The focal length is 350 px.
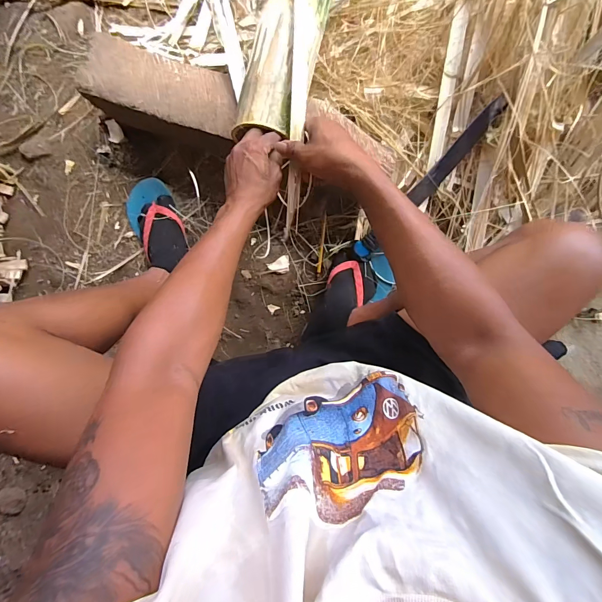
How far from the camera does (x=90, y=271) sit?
0.777 meters

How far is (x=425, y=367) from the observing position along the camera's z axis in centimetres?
43.5

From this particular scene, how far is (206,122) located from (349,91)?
264 millimetres

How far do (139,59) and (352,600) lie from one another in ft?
2.601

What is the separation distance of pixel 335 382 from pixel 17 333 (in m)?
0.337

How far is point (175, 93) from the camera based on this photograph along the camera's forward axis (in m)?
0.604

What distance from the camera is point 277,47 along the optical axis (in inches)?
18.79

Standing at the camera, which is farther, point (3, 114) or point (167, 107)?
point (3, 114)

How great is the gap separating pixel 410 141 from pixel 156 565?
0.701 meters

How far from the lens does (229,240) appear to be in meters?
0.395

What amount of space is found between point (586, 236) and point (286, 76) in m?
0.424

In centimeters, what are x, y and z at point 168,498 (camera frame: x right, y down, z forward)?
(-8.6, 12.8, 22.5)

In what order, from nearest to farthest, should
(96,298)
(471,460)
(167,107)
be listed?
(471,460) → (96,298) → (167,107)

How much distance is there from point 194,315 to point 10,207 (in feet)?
2.430

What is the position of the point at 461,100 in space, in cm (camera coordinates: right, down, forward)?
(28.4, -35.4, 61.1)

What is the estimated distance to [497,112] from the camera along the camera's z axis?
59.5 centimetres

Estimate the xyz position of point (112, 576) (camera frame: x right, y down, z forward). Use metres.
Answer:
(-0.097, 0.142, 0.178)

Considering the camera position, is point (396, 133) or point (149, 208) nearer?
point (396, 133)

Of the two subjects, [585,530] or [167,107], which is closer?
[585,530]

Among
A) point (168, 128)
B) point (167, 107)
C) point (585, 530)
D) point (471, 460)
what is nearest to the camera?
point (585, 530)

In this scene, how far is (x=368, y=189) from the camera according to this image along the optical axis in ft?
1.265

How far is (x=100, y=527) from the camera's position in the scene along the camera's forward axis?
190 millimetres

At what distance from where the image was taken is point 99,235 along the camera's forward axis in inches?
30.21
